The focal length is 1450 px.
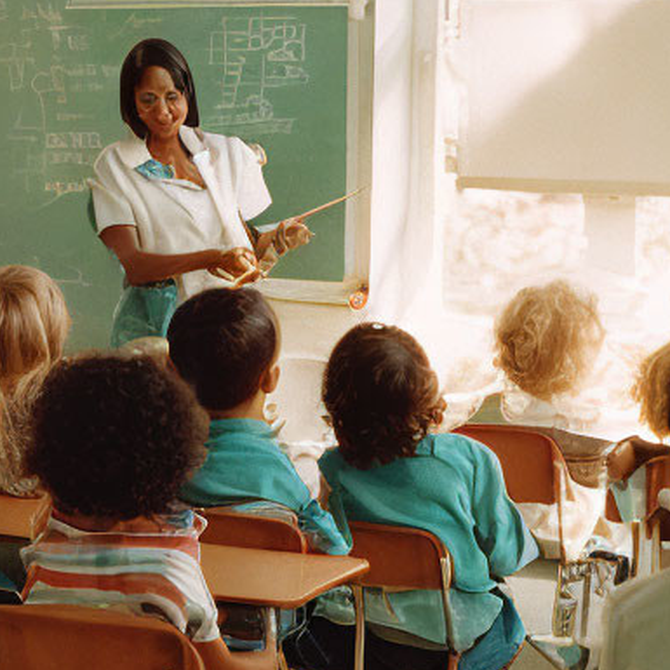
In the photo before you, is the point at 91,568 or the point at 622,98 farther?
the point at 622,98

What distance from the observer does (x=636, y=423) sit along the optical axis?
15.2ft

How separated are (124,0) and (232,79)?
1.55ft

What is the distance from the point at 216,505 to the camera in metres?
2.53

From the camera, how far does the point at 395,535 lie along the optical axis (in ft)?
8.26

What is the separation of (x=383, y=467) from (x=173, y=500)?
2.35ft

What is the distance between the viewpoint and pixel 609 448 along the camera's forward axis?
133 inches

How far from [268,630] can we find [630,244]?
2.85 m

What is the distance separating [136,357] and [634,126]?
2866 mm

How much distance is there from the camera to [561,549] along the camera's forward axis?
3.13m

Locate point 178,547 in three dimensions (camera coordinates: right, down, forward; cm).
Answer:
(-21, 29, 197)

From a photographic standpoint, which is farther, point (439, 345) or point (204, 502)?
point (439, 345)

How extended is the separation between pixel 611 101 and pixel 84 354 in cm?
289

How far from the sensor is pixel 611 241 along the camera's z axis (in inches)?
186

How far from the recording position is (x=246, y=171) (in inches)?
176

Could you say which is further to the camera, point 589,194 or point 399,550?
point 589,194

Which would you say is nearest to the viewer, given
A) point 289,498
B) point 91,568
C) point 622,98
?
point 91,568

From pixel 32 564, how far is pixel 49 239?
3353mm

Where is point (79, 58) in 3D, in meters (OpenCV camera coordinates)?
(-0.88, -0.95, 5.14)

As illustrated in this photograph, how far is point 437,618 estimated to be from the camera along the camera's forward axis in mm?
2644

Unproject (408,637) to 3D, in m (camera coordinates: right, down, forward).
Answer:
(0.14, 0.57, 2.67)

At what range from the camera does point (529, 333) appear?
348cm

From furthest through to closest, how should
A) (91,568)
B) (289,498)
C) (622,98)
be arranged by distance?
1. (622,98)
2. (289,498)
3. (91,568)
